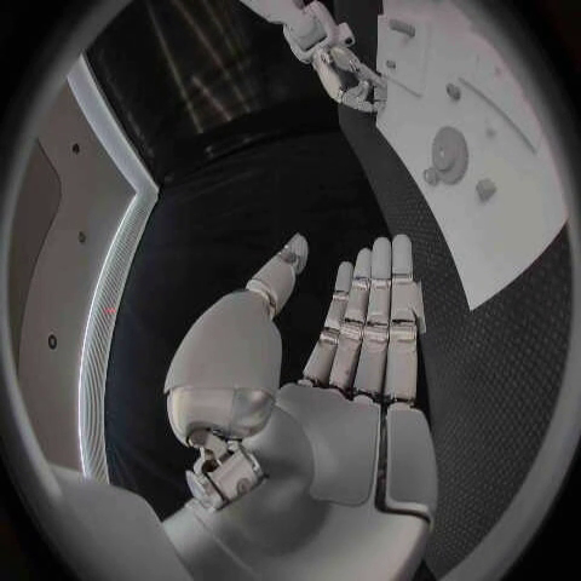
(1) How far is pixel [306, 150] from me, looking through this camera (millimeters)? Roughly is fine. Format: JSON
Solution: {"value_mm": 1007}
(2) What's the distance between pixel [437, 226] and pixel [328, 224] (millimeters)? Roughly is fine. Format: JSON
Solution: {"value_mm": 578}
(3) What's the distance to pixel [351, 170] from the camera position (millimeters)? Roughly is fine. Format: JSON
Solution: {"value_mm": 875}
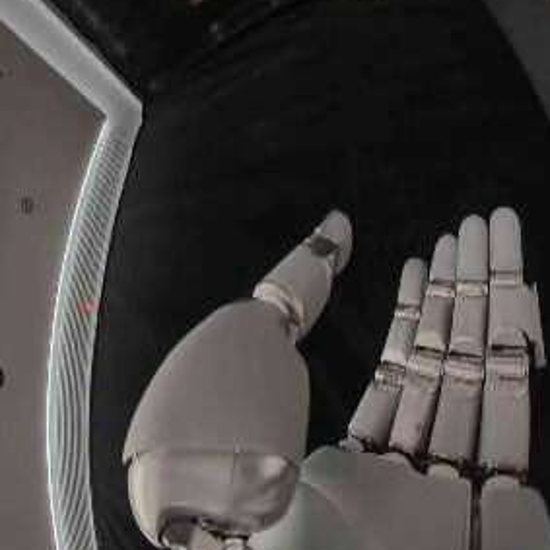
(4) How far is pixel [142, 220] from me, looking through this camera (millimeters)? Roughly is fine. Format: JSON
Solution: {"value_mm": 1095}
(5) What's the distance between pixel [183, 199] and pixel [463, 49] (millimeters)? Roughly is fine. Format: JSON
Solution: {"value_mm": 1074}
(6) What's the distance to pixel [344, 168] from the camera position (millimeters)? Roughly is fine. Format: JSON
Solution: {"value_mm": 692}
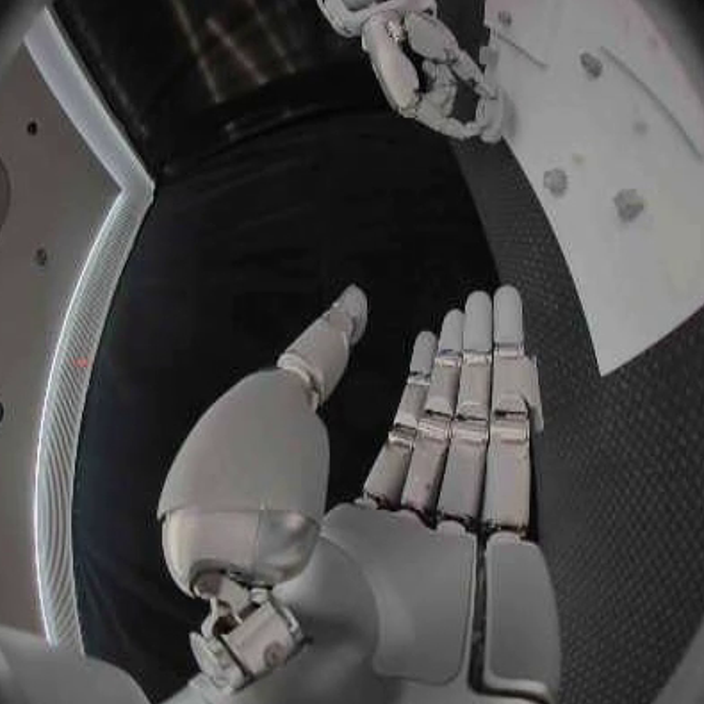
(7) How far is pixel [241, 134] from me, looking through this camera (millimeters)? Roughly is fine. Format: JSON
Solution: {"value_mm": 1101}
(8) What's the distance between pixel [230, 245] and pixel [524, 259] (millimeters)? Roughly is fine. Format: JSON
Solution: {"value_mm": 933}
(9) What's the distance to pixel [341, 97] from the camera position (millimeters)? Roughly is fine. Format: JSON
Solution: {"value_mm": 1013}
